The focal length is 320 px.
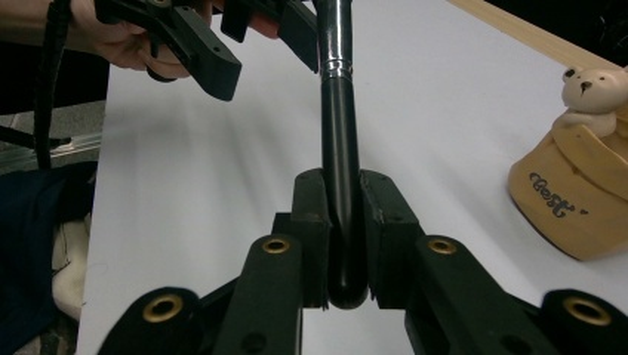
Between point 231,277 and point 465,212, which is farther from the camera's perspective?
point 465,212

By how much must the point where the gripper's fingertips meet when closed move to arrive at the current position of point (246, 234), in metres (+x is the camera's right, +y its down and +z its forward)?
(-0.055, 0.031, 0.110)

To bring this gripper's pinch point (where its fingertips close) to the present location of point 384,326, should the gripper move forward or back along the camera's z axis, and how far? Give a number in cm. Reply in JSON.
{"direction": "forward", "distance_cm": 6.7}

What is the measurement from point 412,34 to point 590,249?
0.33 m

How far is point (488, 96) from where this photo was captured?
0.33m

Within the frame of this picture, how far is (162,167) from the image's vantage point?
267 mm

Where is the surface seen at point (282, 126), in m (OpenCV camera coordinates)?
(-0.028, -0.048, 0.300)

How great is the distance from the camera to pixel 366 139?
0.935ft

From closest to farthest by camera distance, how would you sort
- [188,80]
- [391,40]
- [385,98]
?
[385,98], [188,80], [391,40]

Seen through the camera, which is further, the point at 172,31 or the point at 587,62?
the point at 587,62

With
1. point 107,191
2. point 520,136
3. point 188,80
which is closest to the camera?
point 107,191

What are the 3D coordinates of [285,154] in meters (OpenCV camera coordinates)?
(-0.023, -0.020, 0.274)

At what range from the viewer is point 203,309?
0.06 meters

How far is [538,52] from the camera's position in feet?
1.27

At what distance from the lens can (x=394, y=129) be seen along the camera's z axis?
11.59 inches

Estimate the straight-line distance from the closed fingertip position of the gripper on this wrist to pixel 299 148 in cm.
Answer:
17.1

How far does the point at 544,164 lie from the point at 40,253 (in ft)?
1.15

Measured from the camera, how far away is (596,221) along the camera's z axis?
17.9 centimetres

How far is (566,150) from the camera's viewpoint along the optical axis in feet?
0.60

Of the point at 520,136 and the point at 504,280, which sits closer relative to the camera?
the point at 504,280

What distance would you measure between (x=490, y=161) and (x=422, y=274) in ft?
0.77

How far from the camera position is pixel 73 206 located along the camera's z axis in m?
0.26

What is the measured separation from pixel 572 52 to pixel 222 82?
0.51 metres

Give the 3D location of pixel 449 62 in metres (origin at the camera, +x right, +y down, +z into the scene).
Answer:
(0.159, -0.134, 0.373)

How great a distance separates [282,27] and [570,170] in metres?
0.19

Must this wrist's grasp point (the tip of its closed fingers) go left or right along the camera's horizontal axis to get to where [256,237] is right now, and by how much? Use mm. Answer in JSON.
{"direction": "left", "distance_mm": 47}

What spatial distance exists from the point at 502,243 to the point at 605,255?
5.5 centimetres
